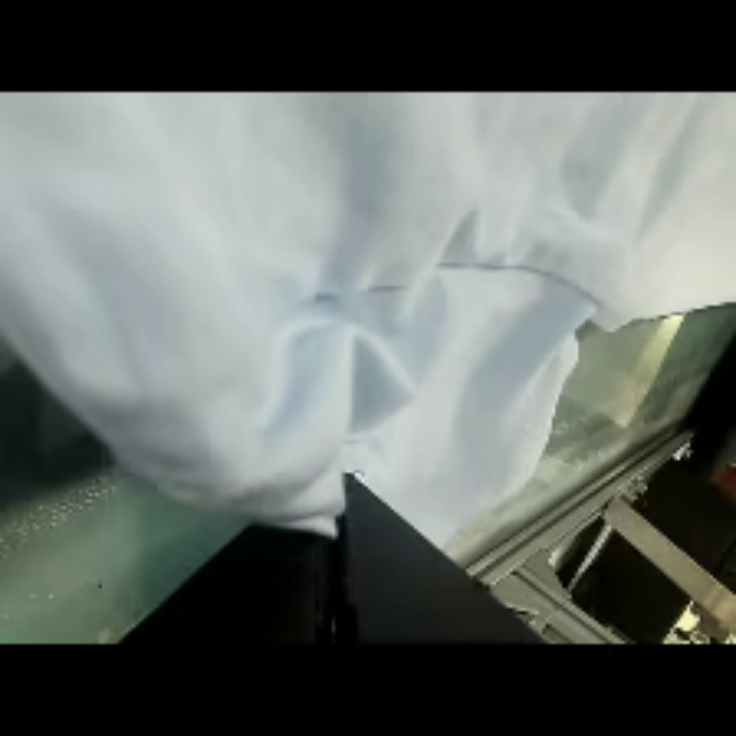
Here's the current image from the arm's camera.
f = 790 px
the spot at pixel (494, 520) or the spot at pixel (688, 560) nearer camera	spot at pixel (494, 520)
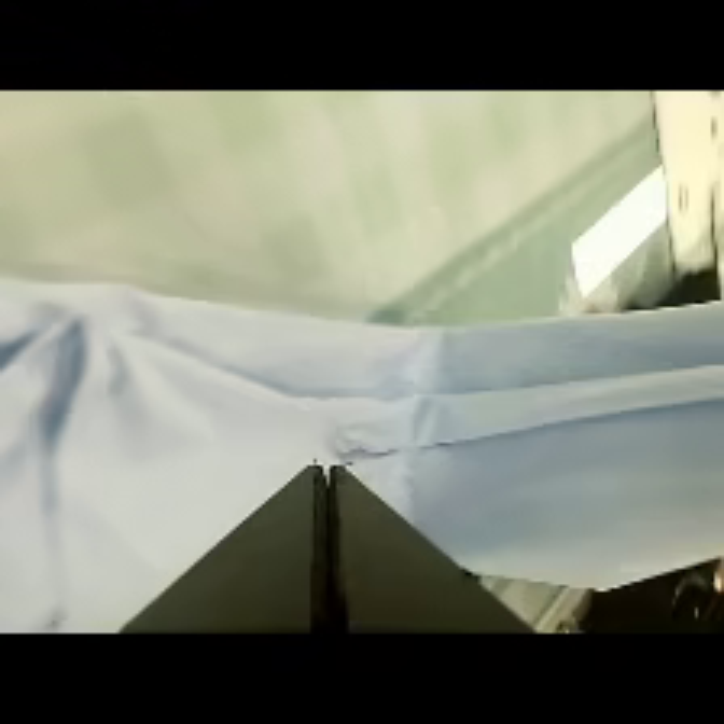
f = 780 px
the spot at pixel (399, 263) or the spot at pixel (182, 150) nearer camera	spot at pixel (182, 150)
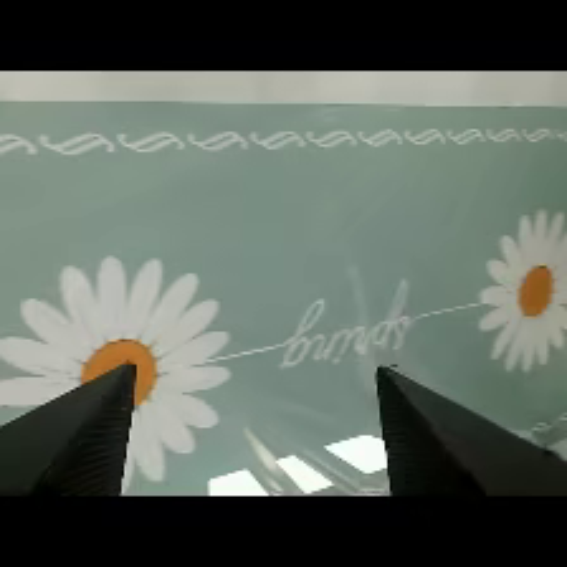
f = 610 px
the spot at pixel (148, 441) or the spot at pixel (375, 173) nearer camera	spot at pixel (148, 441)
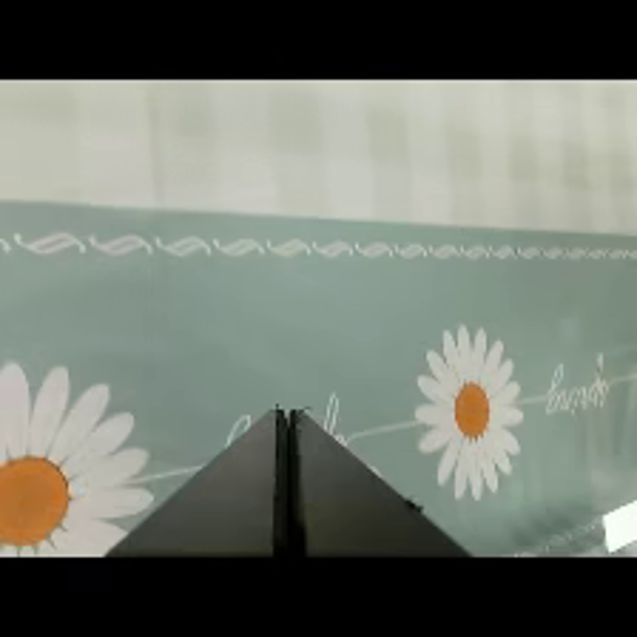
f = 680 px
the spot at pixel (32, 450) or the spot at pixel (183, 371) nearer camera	spot at pixel (32, 450)
